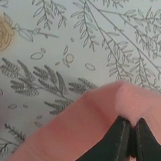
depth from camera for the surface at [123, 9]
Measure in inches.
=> The surface at [123, 9] sits 9.2 in from the camera.
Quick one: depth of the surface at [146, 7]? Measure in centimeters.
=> The distance between the lens and the surface at [146, 7] is 23.5 cm.
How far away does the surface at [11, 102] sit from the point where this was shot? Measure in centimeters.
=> From the viewpoint of this photo, the surface at [11, 102] is 22.7 cm away.
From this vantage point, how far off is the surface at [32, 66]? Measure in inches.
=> The distance from the camera to the surface at [32, 66] is 9.0 in.
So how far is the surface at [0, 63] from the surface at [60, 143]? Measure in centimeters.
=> The straight-line distance between the surface at [0, 63] and the surface at [60, 143] is 7.2 cm.
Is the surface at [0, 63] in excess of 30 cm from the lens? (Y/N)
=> N
